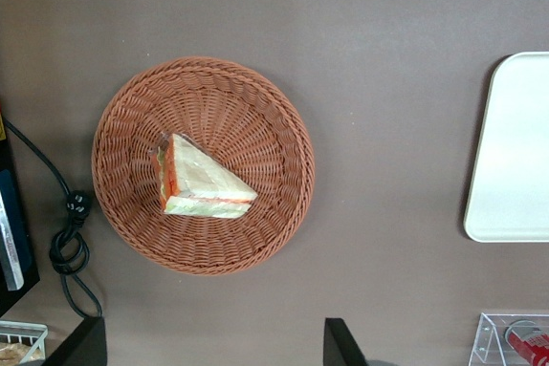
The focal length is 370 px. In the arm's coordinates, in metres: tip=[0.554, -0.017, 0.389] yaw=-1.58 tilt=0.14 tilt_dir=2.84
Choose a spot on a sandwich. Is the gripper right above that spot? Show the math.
Sandwich: at (200, 185)
Where the gripper would land: (246, 162)
Gap right in the image: about -0.051 m
Gap up in the image: about -0.009 m
Image right, in the arm's axes = (cos(yaw), sin(yaw)) = (cos(-1.58), sin(-1.58)) = (-0.009, -1.000)
Image up, in the arm's axes = (-sin(yaw), cos(yaw)) = (1.000, -0.009)
Move = gap right * image right + gap up * image up = -0.051 * (-0.009, -1.000) + (-0.009) * (1.000, -0.009) = (-0.009, 0.051) m
Goal = tip + move = (0.554, -0.017) + (-0.009, 0.051) = (0.545, 0.034) m
Length of the move = sqrt((-0.009)^2 + 0.051^2) = 0.052 m
Lined up (within 0.02 m)? 0.052 >= 0.02, so no
